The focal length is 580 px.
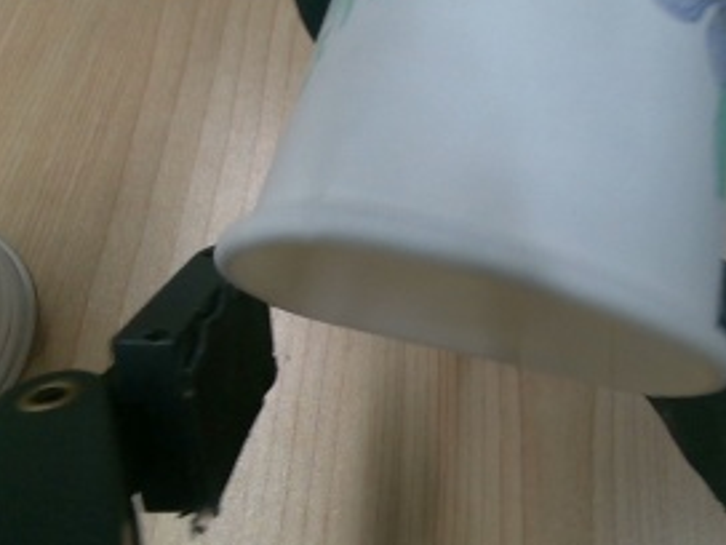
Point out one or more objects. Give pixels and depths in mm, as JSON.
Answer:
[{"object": "cup", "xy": [519, 153], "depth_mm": 55}]

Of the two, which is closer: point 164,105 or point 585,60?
point 585,60

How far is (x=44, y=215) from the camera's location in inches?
7.29

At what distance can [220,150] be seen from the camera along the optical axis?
18.8 centimetres

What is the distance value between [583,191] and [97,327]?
0.154 meters

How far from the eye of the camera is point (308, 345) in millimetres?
162

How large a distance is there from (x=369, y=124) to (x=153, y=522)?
134mm

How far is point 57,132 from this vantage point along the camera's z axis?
19.6 cm

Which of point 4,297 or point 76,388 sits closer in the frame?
point 76,388

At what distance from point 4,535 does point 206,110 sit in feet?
0.534

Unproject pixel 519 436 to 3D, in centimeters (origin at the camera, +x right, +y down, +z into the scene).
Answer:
(4.1, 4.3, 14.8)

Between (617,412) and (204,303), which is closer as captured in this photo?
(204,303)

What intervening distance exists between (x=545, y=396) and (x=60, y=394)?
12.0 cm

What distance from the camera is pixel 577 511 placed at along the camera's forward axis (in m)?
0.141

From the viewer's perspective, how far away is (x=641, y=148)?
55 millimetres

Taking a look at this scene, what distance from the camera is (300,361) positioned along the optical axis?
16.1 centimetres

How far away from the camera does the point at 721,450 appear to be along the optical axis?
68 mm

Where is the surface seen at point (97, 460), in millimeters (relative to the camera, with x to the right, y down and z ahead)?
(-25, 18, 57)
